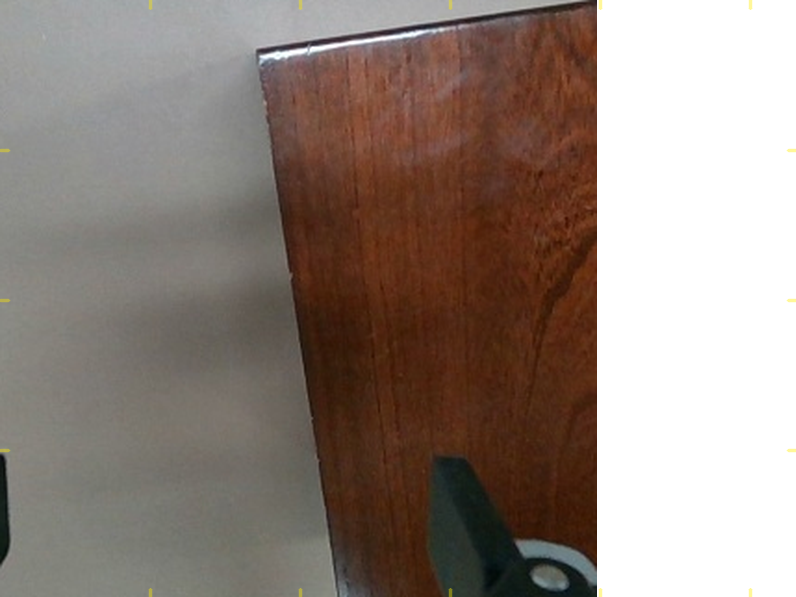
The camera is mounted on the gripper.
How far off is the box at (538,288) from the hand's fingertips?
0.251 m

